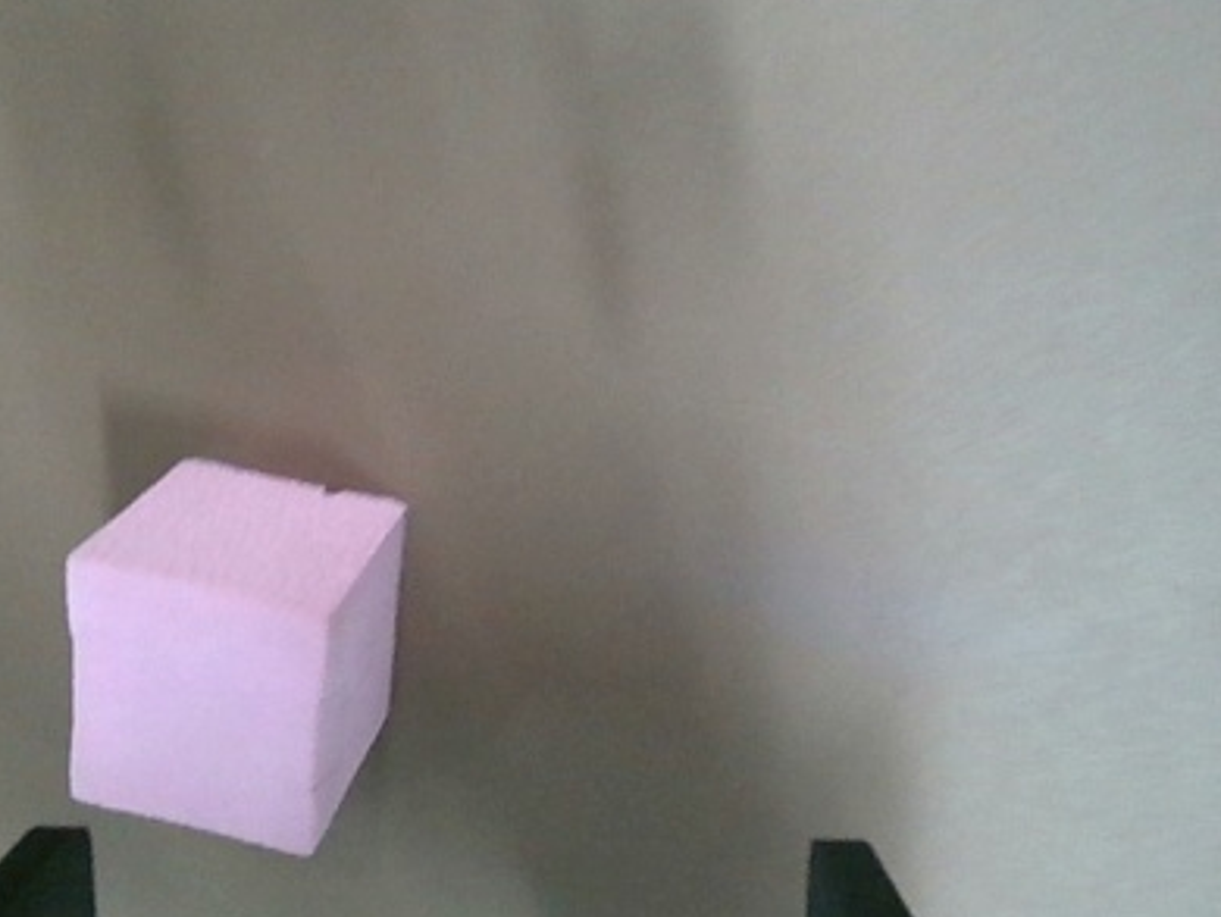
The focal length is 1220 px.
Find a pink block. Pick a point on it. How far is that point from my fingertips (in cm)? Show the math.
Where the fingertips would meet: at (453, 901), depth ≈ 16.4 cm
Pink block: at (230, 608), depth ≈ 24.4 cm
Ahead = object depth - fingertip depth = 24.4 - 16.4 = 8.0 cm
Right of the fingertips ≈ -5.0 cm
Down from the fingertips ≈ -2.9 cm
Distance = √(ahead² + right² + down²) = √(8.0² + (-5.0)² + (-2.9)²) = 9.9 cm
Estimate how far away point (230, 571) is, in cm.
25.0
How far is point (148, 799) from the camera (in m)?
0.26
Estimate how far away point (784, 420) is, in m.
0.28
